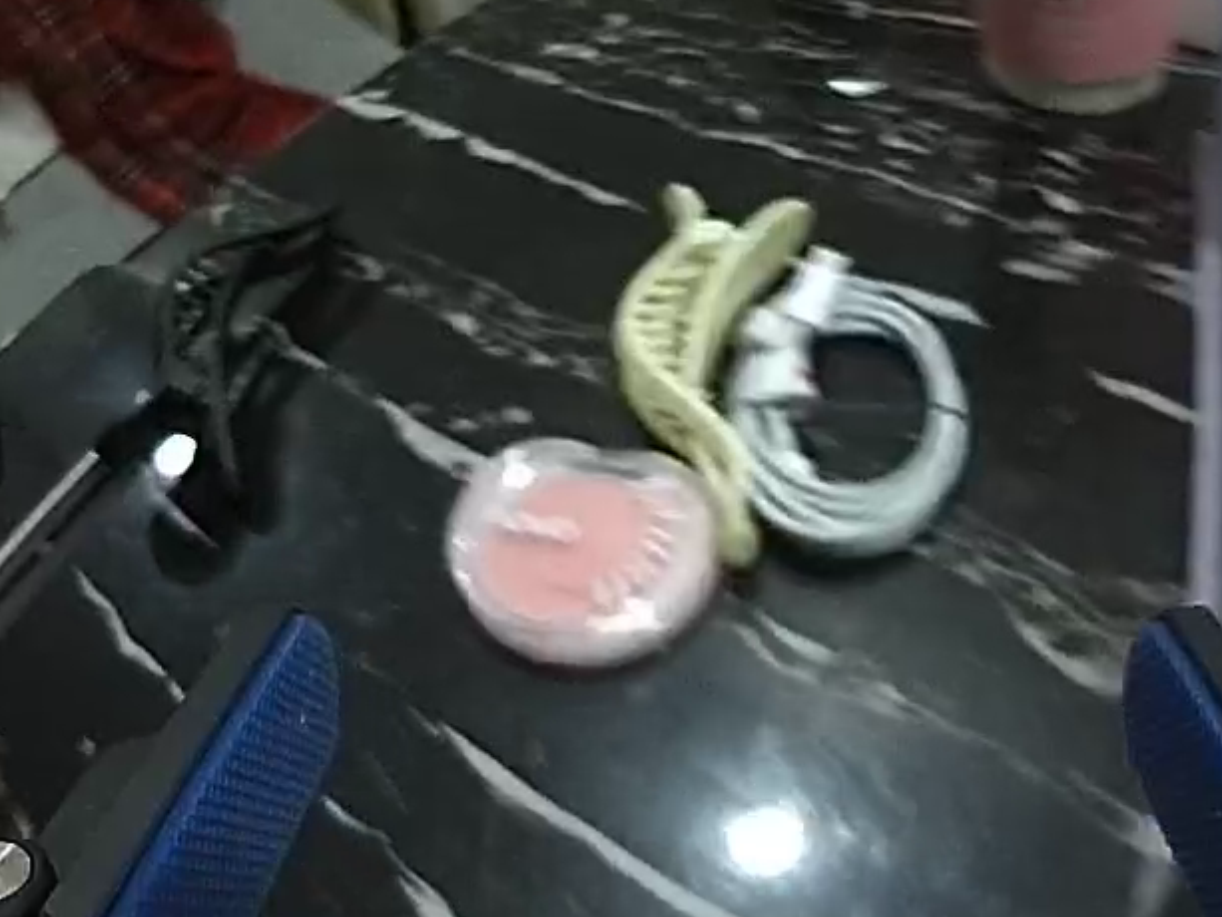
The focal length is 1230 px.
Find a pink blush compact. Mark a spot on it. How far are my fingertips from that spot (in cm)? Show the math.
Where the fingertips would meet: pixel (743, 618), depth ~ 12.9 cm
Pink blush compact: pixel (583, 559), depth ~ 24.4 cm
Forward = object depth - fingertip depth = 24.4 - 12.9 = 11.5 cm
Right of the fingertips ~ -3.2 cm
Down from the fingertips ~ 2.0 cm
Straight-line distance = sqrt(forward**2 + right**2 + down**2) = sqrt(11.5**2 + (-3.2)**2 + 2.0**2) = 12.1 cm
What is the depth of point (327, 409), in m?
0.30
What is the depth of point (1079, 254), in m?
0.31
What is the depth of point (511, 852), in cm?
20.4
